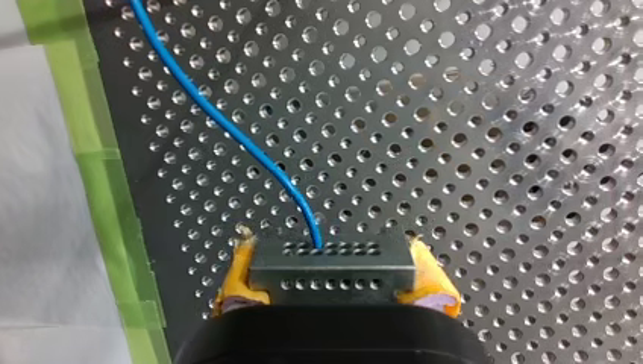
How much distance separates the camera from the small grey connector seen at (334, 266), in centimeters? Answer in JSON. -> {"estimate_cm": 11.1}
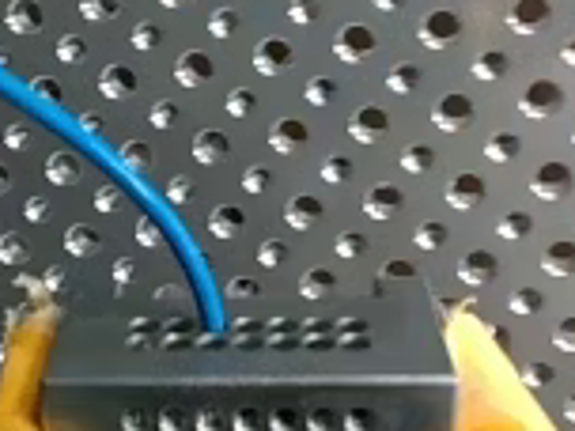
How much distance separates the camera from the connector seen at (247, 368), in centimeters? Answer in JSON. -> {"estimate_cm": 11.3}
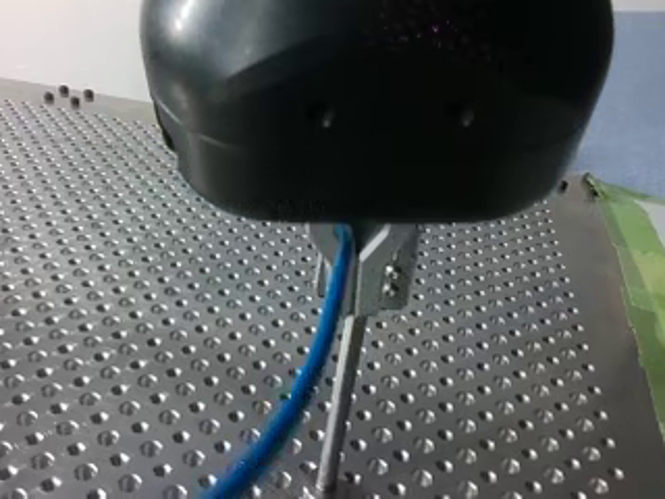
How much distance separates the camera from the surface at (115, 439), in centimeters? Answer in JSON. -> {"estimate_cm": 28.3}
